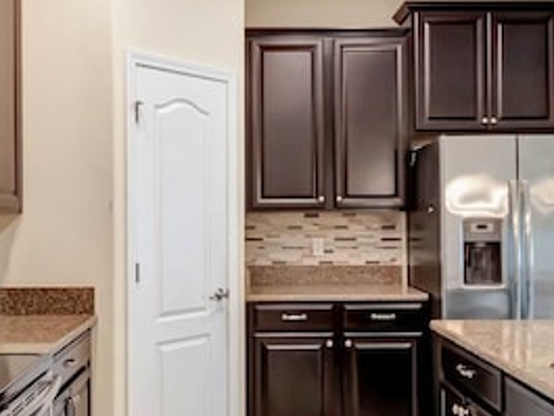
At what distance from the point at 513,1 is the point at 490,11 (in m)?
0.29

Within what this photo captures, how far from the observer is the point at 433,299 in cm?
378

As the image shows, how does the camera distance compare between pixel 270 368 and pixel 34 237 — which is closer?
pixel 34 237

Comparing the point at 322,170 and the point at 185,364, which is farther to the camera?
the point at 322,170

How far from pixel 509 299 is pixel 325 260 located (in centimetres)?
121

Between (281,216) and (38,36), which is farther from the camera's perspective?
(281,216)

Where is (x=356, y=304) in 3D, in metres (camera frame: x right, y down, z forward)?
(0.44, 0.55, 3.78)

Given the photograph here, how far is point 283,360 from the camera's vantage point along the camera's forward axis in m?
3.75

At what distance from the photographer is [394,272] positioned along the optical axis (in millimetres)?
4429

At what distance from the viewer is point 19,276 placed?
9.88 feet

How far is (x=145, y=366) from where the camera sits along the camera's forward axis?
3126 millimetres

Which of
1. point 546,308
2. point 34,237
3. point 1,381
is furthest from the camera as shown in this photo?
point 546,308

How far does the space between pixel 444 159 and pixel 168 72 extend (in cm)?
155

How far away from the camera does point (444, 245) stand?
11.9 feet

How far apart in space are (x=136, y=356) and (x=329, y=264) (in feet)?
5.47

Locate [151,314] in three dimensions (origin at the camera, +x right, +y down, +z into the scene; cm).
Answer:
(-61, 52, 317)

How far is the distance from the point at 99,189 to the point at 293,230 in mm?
1641

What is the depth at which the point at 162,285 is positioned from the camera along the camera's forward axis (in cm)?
322

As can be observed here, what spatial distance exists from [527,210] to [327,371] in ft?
4.62

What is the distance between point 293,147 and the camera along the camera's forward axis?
4.06 metres

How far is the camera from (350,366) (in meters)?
3.78

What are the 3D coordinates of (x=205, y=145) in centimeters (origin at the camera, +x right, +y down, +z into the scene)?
(-38, -33, 345)

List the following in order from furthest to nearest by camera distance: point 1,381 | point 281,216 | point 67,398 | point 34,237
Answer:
point 281,216
point 34,237
point 67,398
point 1,381
